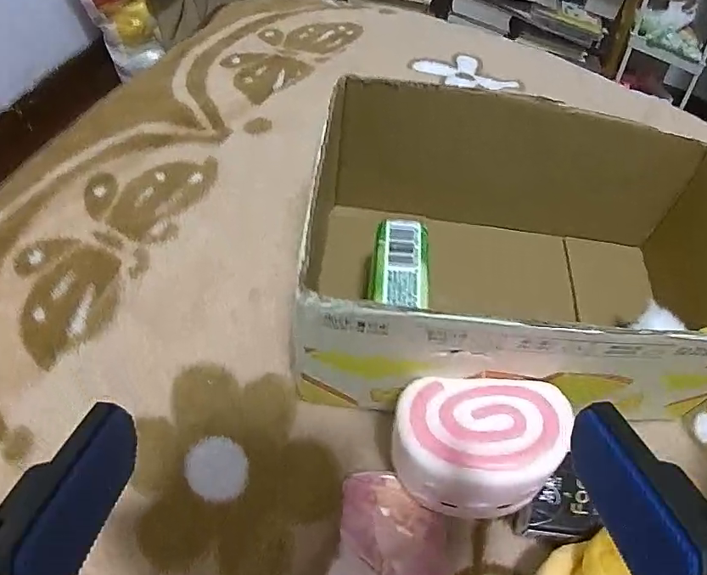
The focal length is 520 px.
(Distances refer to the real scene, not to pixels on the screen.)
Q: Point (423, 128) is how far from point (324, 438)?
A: ~18.1 centimeters
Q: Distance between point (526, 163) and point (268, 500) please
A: ~24.3 centimeters
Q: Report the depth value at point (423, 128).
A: ~29.0 centimeters
